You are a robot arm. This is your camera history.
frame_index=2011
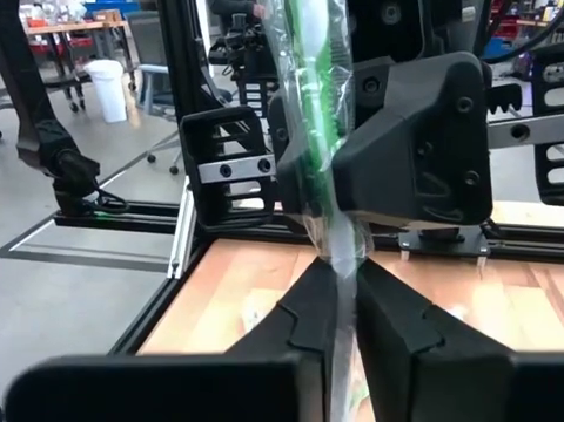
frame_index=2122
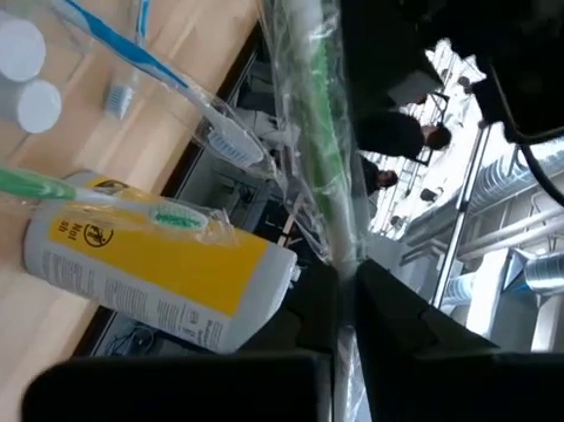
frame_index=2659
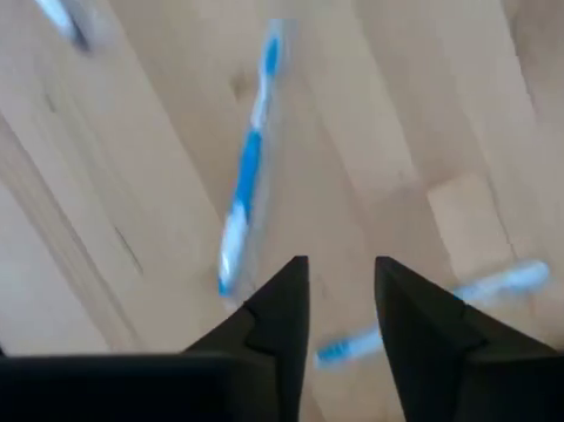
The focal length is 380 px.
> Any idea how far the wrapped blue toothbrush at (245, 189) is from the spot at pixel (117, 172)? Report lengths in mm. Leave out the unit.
87
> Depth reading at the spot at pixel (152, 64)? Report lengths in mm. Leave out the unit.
251
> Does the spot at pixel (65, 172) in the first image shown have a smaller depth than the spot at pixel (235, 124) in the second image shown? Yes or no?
no
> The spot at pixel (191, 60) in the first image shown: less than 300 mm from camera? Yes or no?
no
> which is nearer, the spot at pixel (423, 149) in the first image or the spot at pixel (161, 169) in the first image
spot at pixel (423, 149) in the first image
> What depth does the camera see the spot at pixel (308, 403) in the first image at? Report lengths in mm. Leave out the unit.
41
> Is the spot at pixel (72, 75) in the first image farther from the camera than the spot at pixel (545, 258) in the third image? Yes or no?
yes
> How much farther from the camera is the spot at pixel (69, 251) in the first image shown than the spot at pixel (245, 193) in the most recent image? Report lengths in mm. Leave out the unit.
1880
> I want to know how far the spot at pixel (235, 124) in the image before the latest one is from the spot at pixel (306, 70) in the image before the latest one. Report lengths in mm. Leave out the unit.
134
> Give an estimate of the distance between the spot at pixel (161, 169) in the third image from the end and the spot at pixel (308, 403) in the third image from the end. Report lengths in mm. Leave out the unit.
3220
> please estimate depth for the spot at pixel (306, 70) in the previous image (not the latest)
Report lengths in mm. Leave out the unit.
82
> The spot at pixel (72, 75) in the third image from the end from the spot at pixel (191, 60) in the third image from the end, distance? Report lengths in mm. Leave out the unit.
4317
